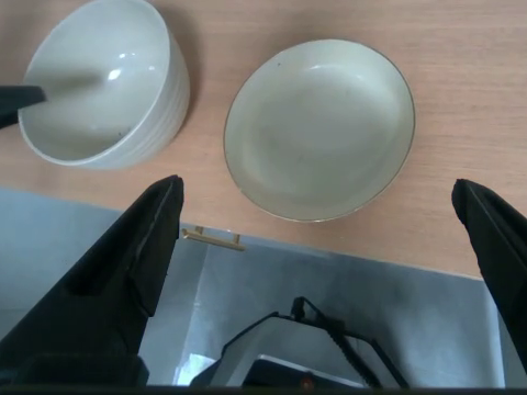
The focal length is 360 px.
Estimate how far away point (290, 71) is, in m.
0.326
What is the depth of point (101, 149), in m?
0.333
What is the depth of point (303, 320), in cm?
87.1
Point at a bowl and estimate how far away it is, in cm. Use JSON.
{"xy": [320, 135], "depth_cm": 29.8}
